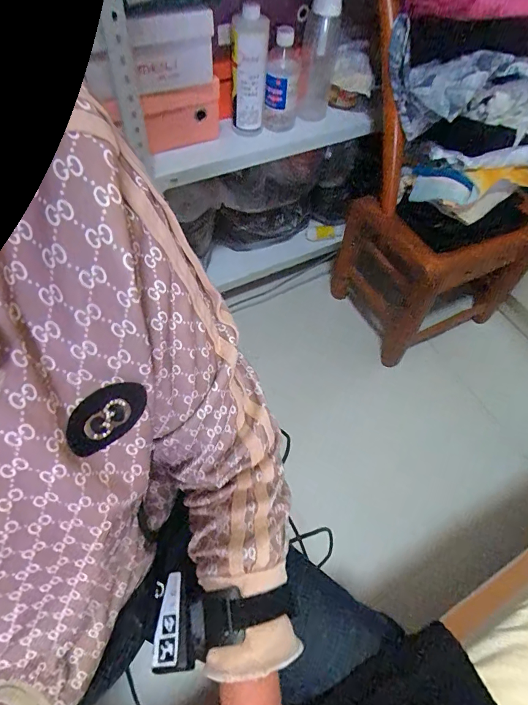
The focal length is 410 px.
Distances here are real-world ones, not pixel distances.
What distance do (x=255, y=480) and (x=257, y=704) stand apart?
0.511 feet

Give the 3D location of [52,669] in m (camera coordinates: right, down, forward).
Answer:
(-0.132, 0.197, 0.254)

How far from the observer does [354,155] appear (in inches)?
37.10

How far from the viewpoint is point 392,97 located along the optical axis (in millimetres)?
728

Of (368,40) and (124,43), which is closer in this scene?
(124,43)

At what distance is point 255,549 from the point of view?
0.301 metres

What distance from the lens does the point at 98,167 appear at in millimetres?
147

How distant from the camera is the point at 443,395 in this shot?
137.7 cm

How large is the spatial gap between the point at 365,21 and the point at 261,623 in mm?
916

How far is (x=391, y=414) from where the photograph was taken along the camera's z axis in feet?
4.911

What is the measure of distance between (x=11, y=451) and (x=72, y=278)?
0.069 metres

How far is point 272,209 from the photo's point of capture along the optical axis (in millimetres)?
1024

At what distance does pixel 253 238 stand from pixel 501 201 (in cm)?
57.0

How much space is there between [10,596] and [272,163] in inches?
35.92

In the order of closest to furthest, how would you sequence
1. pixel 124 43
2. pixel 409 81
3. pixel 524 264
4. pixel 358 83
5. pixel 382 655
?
1. pixel 382 655
2. pixel 124 43
3. pixel 409 81
4. pixel 358 83
5. pixel 524 264

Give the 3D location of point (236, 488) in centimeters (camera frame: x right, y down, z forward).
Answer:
(-2.1, 10.3, 31.1)

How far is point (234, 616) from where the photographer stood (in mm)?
297

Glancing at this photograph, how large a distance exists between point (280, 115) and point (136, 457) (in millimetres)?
760

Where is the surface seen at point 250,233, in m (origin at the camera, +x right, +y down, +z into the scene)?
(-0.034, -0.309, 1.065)

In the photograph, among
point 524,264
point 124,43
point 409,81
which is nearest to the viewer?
point 124,43

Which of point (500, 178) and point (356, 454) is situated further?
point (356, 454)

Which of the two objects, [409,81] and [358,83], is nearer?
[409,81]

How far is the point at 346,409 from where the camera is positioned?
1.552 meters
